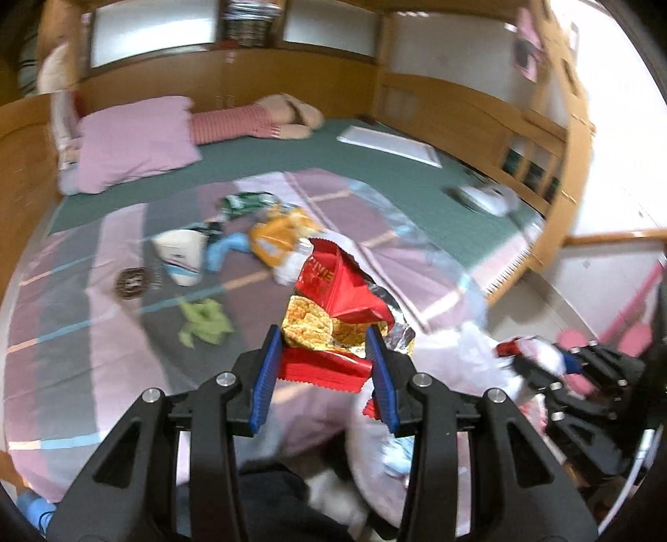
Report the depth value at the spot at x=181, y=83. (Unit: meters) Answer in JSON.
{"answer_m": 0.939}

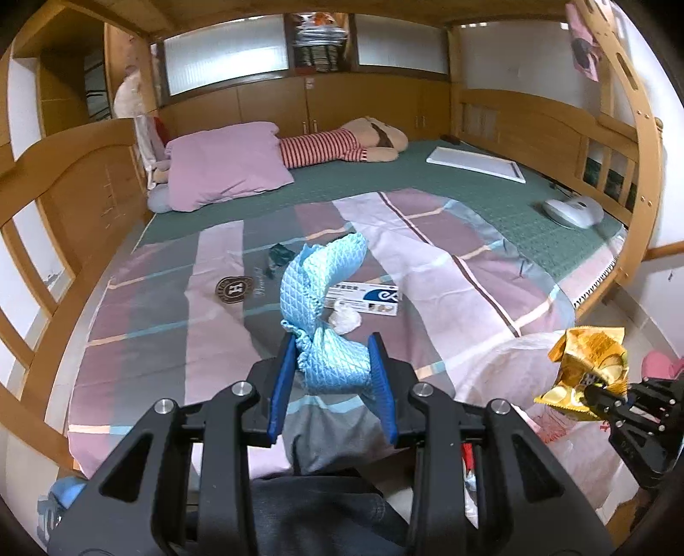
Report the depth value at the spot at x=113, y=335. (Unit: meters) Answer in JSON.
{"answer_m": 0.398}

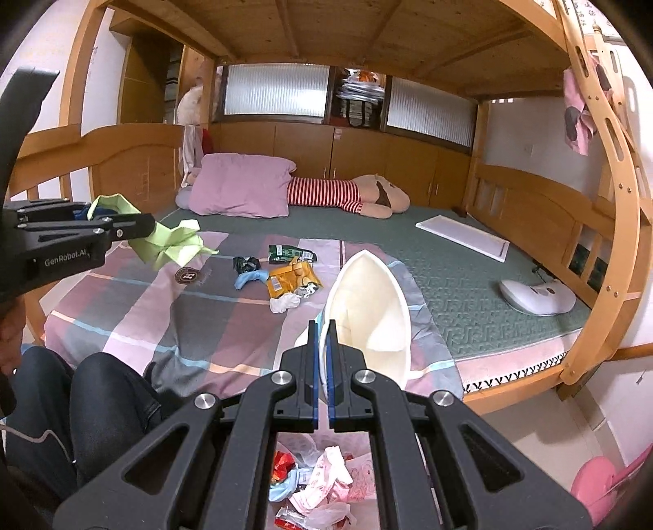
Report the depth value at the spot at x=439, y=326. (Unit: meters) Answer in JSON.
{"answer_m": 0.543}

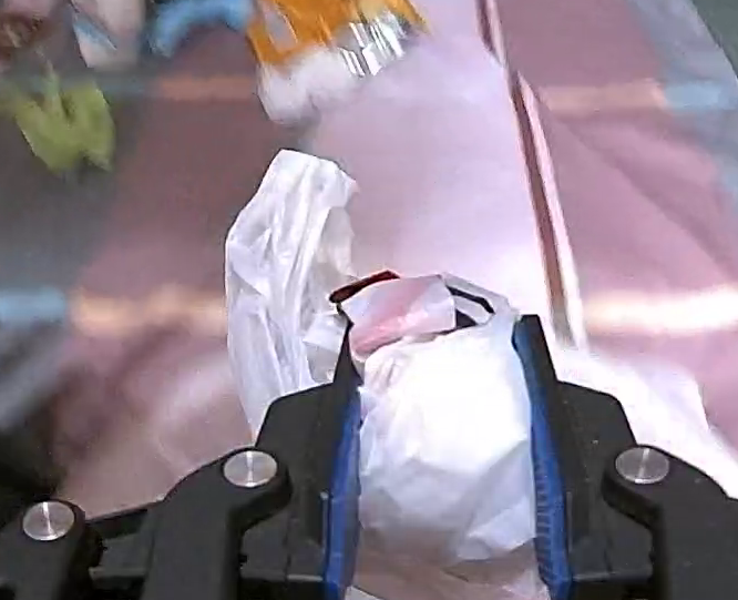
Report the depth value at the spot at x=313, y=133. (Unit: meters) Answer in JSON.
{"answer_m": 0.443}

